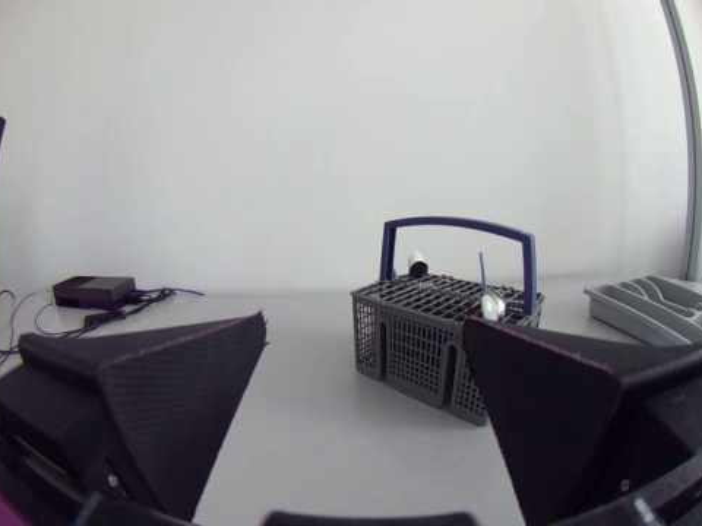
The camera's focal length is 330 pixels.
Measure the point at (165, 35) to the basket at (438, 341), straight line. Reply in plain English. -> Going straight from the point at (165, 35) to the basket at (438, 341) covers 97.0 centimetres.
Is it the case that the point at (356, 97) is closer to the camera than the basket at (438, 341)? Answer yes or no. -> no
Please identify which of the point at (528, 183) and the point at (455, 501) is nearest the camera. Reply in plain English. -> Of the point at (528, 183) and the point at (455, 501), the one in front from the camera's view is the point at (455, 501).
If I'm looking through this camera, how far away is the point at (438, 332)? Reply in plain English. -> Measured from the camera, the point at (438, 332) is 34.3 centimetres away.
Does the point at (152, 192) lie beyond 50 centimetres of the camera? Answer yes or no. -> yes
